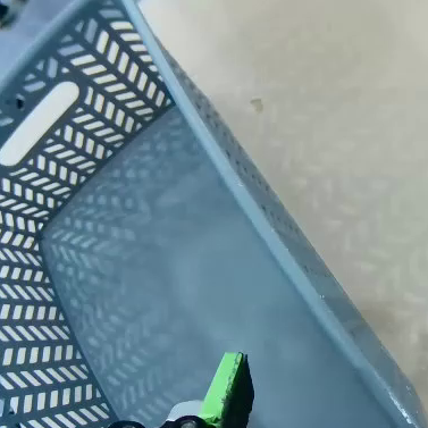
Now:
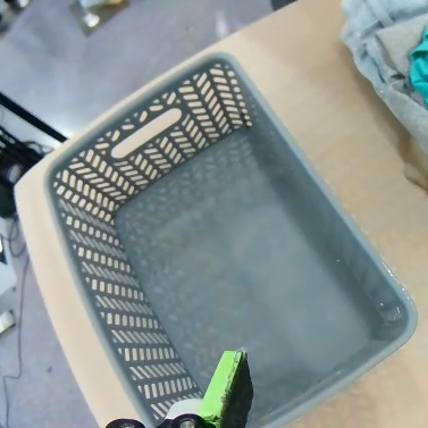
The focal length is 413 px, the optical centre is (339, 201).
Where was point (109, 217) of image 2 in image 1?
[31, 241]
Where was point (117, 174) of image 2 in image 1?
[20, 186]
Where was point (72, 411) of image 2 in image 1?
hidden
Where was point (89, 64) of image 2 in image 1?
hidden
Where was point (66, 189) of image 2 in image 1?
out of view
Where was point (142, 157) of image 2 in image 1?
[45, 158]
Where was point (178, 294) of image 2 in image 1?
[116, 349]
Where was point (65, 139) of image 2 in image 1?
hidden
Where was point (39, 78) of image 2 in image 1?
hidden
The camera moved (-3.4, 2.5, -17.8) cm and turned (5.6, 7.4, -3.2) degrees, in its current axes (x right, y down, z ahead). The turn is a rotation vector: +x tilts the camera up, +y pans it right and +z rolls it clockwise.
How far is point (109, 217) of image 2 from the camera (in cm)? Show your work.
In image 1: (31, 241)
Lens distortion: too large to triangulate
Estimated depth: about 41.4 cm
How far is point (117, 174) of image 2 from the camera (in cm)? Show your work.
In image 1: (20, 186)
Lens distortion: too large to triangulate
Estimated depth: about 38.3 cm
